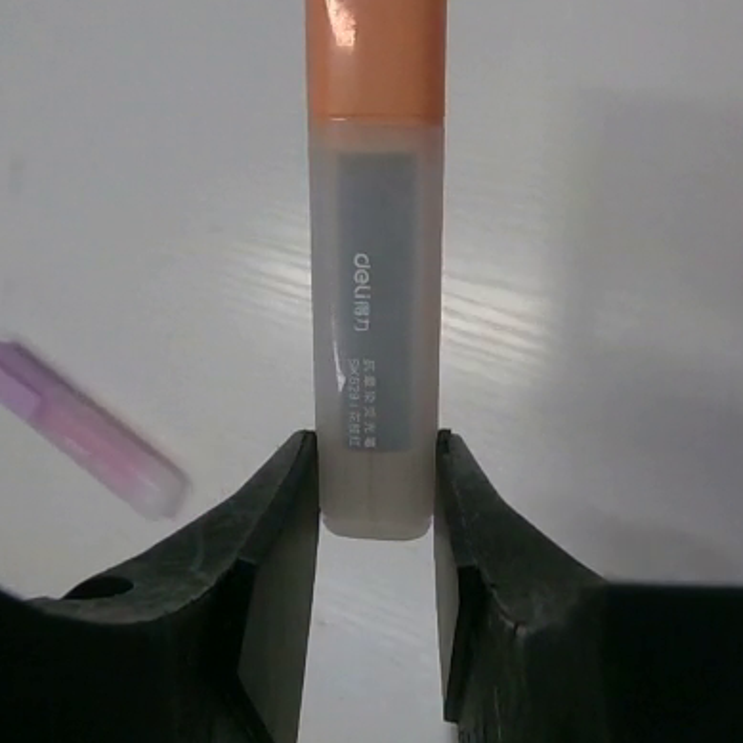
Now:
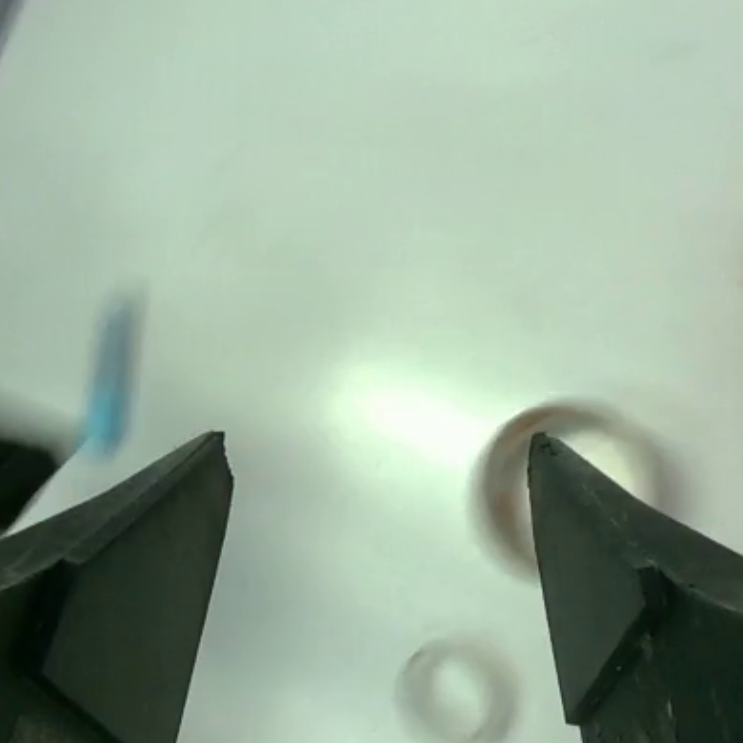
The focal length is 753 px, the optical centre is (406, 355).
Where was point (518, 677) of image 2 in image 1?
out of view
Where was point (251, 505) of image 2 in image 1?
hidden
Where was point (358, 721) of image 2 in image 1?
out of view
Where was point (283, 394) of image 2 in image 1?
hidden
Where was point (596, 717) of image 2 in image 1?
on the gripper
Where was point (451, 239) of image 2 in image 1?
hidden
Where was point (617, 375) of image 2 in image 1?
[695, 533]
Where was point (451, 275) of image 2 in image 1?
hidden
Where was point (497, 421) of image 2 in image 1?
hidden
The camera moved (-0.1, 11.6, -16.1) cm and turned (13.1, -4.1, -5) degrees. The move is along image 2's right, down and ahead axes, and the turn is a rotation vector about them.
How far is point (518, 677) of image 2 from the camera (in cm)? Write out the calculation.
Match in image 1: out of view, so can't triangulate
Estimated depth ≈ 37.5 cm
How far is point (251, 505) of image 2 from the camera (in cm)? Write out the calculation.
Match in image 1: hidden, so can't triangulate
Estimated depth ≈ 45.5 cm
